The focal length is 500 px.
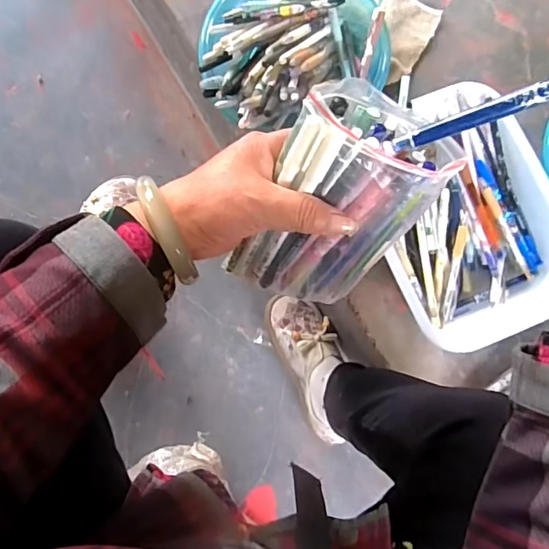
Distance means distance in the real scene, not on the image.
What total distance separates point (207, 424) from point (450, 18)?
2.269 ft

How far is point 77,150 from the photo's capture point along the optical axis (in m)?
0.790

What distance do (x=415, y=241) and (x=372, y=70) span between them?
0.210 meters

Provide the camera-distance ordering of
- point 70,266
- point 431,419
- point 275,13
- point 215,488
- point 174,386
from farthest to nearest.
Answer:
point 174,386
point 275,13
point 431,419
point 215,488
point 70,266

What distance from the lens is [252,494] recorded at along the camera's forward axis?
76.1 cm

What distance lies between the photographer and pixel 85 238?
279 mm

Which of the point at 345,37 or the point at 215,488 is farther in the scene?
the point at 345,37

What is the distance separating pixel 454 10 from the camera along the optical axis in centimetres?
70.9

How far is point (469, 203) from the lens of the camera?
0.617 m

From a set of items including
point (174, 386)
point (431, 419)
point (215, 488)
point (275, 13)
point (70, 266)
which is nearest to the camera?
point (70, 266)

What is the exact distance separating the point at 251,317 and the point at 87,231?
528 millimetres

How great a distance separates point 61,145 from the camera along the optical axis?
79.0 cm

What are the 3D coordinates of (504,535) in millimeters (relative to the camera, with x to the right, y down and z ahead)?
(131, 150, 301)

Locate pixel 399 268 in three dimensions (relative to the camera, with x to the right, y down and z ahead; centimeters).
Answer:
(14.1, -0.7, 58.1)

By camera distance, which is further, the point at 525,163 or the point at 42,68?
the point at 42,68

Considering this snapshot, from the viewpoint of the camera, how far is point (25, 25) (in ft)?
2.641

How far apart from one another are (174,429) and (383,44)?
610mm

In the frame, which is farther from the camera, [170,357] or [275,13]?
[170,357]

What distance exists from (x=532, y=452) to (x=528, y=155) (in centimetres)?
43.7

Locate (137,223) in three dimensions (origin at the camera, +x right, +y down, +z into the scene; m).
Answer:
(-0.082, -0.030, 0.287)

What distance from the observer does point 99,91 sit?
813 mm

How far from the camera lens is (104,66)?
0.819 metres

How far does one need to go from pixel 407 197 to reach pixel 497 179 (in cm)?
38.1
